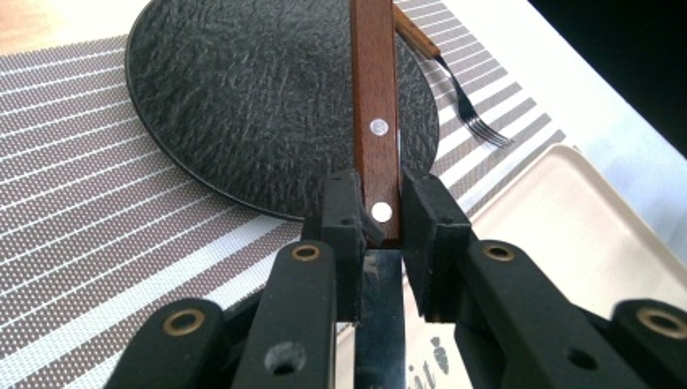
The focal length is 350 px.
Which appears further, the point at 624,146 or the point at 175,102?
the point at 624,146

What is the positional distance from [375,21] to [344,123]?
13.3cm

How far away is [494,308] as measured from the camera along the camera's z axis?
60mm

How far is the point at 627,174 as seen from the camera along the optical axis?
37.6 cm

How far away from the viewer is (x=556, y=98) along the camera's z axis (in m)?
0.395

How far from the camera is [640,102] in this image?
0.541 metres

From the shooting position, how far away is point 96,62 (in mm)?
212

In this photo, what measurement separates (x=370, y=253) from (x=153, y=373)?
0.059m

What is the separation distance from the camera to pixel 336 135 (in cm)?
24.2

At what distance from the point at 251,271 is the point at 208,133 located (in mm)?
82

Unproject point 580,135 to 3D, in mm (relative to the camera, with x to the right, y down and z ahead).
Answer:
(257, -64, 378)

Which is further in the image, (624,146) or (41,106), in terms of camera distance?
(624,146)

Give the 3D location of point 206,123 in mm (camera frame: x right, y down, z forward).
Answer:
(-80, -41, 204)

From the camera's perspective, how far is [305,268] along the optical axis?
6.7 cm

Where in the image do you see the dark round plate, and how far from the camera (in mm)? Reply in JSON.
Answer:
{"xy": [243, 98], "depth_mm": 228}

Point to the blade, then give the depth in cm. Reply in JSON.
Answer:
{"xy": [381, 316], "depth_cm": 9.2}

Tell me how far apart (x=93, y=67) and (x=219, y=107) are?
0.079m

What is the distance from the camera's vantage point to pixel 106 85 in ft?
0.682

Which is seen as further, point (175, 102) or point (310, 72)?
point (310, 72)
